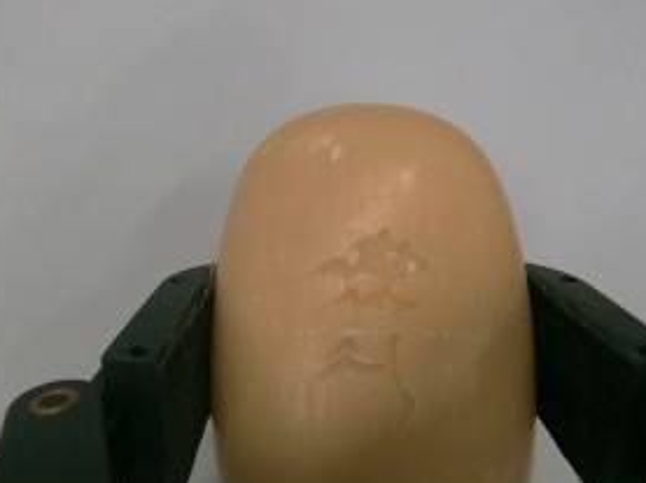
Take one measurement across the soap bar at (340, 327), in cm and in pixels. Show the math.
Real size ≈ 5.1 cm
Edges: (215, 327), (530, 327)
Size in the image = 530 − 215 = 315 px
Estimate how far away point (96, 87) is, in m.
0.17
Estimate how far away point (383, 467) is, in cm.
7.1
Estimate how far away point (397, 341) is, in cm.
7.2
